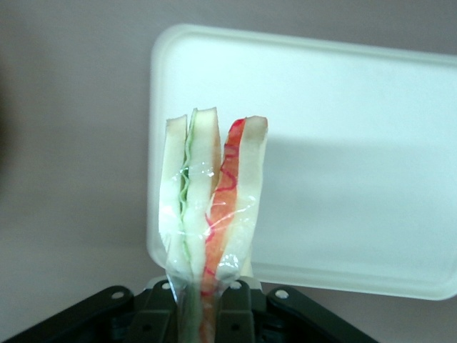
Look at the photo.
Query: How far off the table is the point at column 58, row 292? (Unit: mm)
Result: Its height is 0 millimeters.
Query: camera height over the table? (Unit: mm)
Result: It's 290 millimeters up.
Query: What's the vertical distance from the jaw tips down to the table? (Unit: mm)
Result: The tips are 150 millimeters up.
